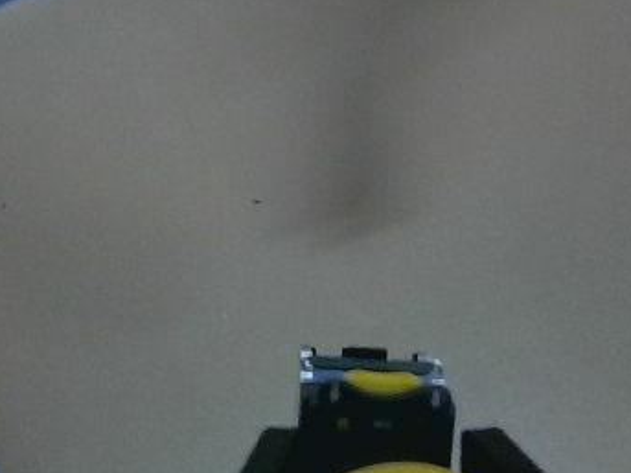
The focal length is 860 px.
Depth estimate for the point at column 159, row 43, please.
235 millimeters
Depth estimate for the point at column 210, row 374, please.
254 millimeters
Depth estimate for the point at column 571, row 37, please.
227 millimeters
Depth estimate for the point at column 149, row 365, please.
255 millimeters
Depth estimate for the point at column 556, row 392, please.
249 millimeters
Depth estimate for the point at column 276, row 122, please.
238 millimeters
